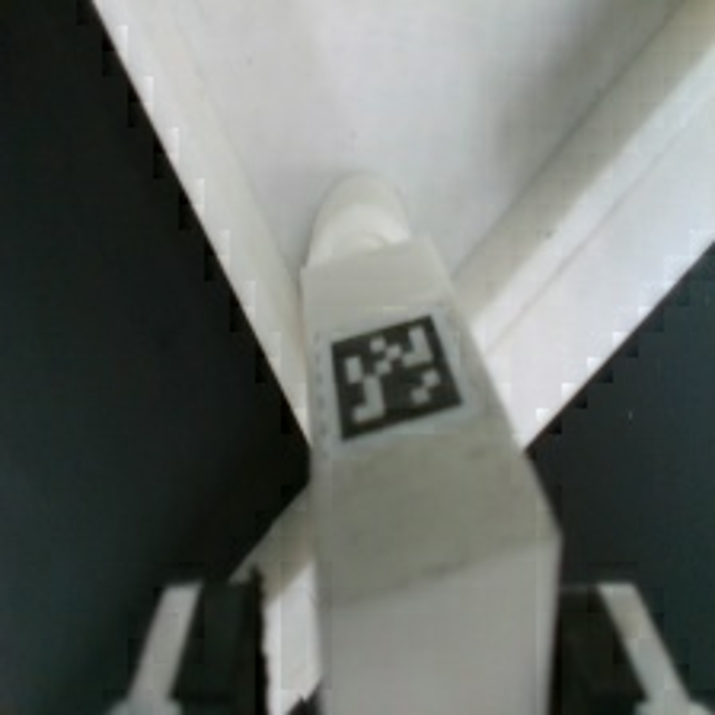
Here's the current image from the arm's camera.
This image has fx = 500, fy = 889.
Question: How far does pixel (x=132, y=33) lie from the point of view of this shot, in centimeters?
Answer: 11.8 cm

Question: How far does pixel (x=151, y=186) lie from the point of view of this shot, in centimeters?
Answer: 15.3 cm

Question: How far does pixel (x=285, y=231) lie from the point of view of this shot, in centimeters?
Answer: 15.4 cm

